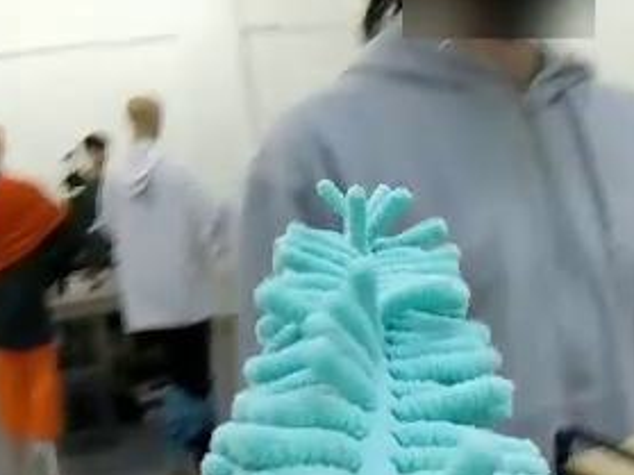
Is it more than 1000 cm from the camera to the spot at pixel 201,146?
No.
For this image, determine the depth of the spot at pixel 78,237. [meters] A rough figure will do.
About 3.45 m from the camera.
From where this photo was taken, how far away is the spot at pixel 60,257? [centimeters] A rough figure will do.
The spot at pixel 60,257 sits about 340 cm away.
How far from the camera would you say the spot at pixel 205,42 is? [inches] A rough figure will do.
It's roughly 261 in from the lens.
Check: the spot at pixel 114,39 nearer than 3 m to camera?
No.
